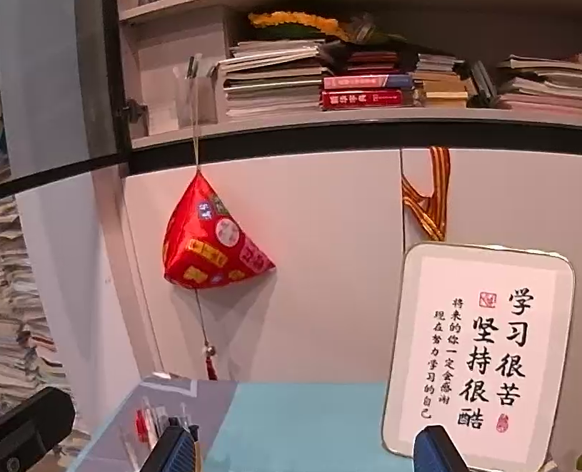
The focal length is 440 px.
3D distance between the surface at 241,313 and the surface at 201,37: 55.8 centimeters
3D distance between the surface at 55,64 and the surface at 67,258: 38.9 centimeters
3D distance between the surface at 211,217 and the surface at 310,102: 27.3 centimeters
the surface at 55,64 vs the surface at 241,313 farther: the surface at 241,313
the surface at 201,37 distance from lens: 80.5 centimeters
